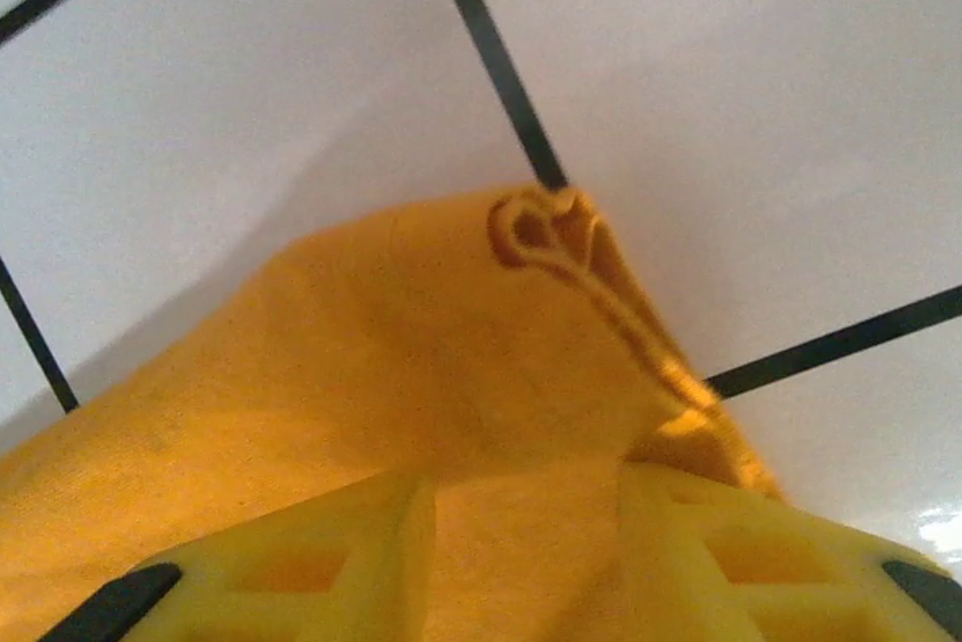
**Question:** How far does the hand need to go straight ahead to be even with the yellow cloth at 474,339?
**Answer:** 0.5 inches

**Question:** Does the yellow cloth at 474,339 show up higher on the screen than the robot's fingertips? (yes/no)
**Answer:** yes

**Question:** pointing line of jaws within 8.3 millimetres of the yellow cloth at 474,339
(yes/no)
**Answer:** no

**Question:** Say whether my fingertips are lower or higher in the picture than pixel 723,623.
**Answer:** higher

